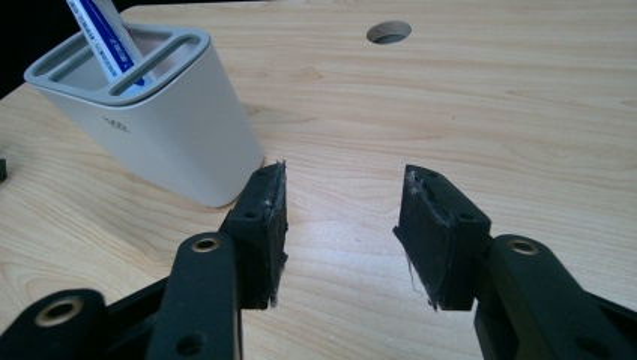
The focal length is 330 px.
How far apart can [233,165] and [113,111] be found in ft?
0.286

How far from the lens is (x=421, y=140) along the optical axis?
25.9 centimetres

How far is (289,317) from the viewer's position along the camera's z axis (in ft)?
0.652

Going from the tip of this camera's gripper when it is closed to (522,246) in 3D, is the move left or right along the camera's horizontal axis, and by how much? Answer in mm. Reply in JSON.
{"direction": "right", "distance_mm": 35}

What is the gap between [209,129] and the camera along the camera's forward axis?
8.56 inches

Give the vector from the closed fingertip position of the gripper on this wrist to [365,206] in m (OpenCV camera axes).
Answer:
(0.025, 0.012, 0.121)

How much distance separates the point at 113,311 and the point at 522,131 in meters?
0.271

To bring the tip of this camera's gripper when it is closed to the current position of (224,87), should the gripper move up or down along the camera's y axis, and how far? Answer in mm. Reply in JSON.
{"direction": "up", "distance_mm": 68}

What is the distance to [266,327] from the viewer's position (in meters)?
0.198

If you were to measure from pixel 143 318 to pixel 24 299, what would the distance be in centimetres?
27.8

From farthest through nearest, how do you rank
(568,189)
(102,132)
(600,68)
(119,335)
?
1. (600,68)
2. (102,132)
3. (568,189)
4. (119,335)

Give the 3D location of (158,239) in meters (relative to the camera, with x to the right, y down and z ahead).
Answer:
(-0.127, 0.047, 0.258)

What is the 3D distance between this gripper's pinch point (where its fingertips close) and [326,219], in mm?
124

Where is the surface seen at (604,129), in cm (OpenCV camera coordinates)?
(20.2, -3.5, 22.8)

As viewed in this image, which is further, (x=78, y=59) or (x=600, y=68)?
(x=600, y=68)

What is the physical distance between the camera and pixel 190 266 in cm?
6.3

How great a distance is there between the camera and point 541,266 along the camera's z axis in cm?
6.2

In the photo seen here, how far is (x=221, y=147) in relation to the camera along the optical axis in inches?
9.10

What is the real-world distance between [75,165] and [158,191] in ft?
0.428

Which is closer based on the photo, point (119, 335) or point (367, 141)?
point (119, 335)

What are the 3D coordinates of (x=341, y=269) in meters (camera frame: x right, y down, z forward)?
(0.015, 0.058, 0.210)

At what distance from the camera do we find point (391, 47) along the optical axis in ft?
1.138

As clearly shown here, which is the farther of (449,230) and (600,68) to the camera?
(600,68)

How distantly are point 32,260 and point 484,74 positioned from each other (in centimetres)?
42.4

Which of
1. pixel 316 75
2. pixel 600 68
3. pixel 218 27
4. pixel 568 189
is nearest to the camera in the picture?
pixel 568 189

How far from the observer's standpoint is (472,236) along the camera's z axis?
0.073m

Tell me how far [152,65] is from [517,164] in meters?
0.252
